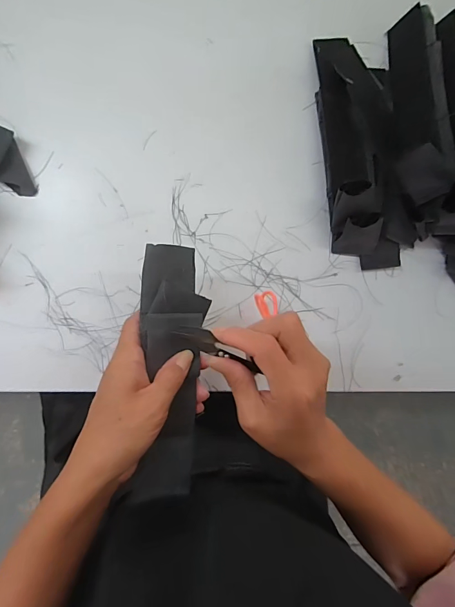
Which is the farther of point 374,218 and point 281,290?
point 281,290

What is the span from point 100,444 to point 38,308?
7.30 inches

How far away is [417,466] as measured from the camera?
130.6 cm

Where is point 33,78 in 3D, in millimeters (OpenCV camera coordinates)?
(-183, -213, 340)

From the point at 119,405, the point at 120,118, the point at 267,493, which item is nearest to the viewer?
the point at 119,405

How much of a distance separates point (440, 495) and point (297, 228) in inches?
55.98

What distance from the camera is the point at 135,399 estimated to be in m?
0.237

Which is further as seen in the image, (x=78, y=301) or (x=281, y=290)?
(x=281, y=290)

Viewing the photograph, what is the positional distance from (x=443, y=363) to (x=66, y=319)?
427 mm

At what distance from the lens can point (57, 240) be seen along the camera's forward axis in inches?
13.76

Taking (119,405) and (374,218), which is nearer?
(119,405)

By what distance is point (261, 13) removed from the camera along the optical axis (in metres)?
0.371

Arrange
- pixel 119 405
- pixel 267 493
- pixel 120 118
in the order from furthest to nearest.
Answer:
pixel 120 118, pixel 267 493, pixel 119 405

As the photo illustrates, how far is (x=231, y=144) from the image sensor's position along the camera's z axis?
1.238 ft

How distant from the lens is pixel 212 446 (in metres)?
0.361

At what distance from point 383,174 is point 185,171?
205 millimetres

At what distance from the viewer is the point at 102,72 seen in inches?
13.83

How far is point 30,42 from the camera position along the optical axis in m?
0.338

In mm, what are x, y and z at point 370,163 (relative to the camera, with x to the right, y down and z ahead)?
(148, -145, 372)

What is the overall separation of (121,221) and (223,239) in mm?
105

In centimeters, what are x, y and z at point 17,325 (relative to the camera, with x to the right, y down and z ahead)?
(-20.7, 2.1, 35.2)

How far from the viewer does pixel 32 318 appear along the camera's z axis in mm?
353

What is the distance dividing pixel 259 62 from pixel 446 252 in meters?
0.293
